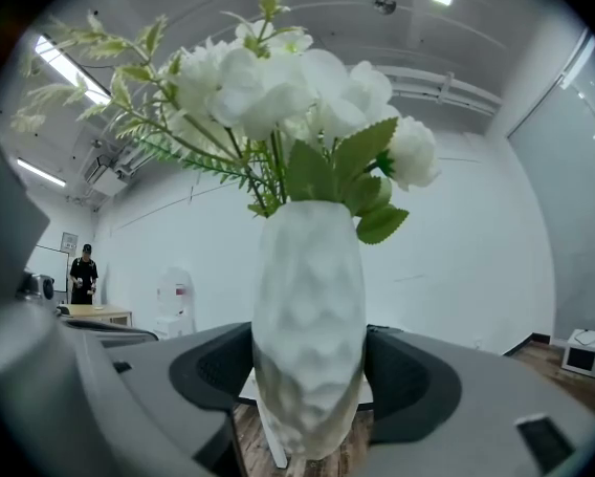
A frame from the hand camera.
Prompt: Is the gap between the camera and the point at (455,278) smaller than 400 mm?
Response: no

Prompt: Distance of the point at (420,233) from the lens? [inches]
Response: 49.2 in

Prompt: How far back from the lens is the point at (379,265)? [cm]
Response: 126.8 cm

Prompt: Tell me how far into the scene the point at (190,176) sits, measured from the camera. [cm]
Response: 219.2 cm

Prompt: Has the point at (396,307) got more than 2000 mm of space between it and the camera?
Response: no

